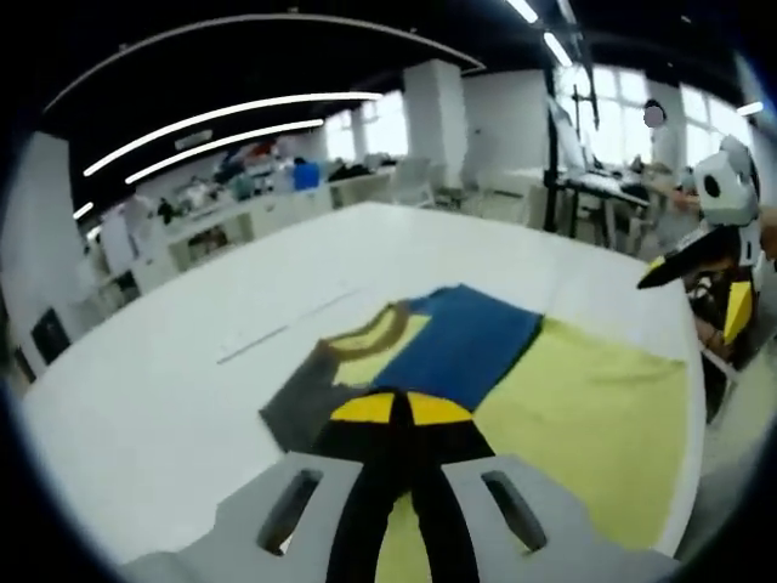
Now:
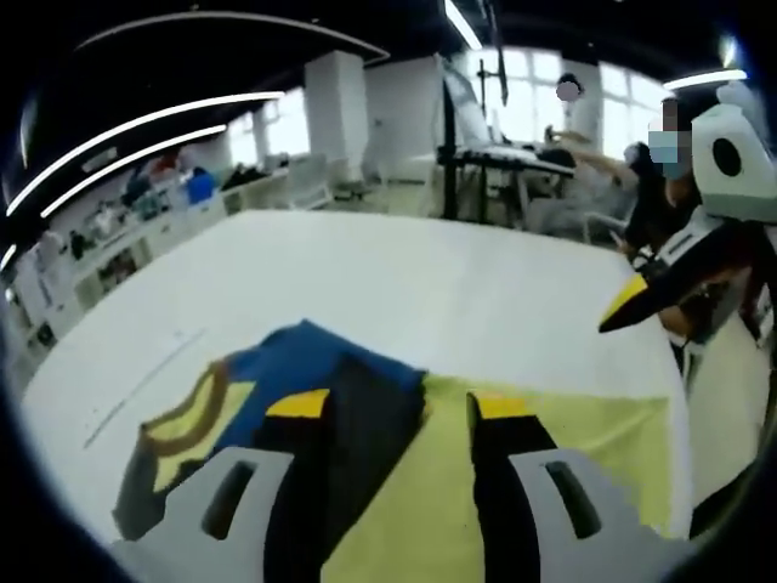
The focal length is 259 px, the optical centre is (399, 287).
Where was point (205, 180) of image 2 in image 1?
[310, 169]
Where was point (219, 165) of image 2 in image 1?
[317, 158]
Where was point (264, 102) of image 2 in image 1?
[362, 102]
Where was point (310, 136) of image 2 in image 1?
[409, 139]
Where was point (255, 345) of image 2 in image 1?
[423, 296]
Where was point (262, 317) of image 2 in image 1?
[423, 280]
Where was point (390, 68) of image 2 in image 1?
[486, 79]
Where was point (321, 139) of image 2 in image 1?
[420, 142]
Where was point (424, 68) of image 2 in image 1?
[519, 82]
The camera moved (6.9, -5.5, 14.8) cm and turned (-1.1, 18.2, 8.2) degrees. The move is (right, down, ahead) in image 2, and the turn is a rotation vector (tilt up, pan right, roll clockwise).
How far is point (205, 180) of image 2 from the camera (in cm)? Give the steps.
Match in image 1: (310, 169)
Lens distortion: too large to triangulate
Depth: about 163.2 cm
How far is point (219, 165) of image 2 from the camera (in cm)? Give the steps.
Match in image 1: (317, 158)
Lens distortion: too large to triangulate
Depth: about 440.2 cm
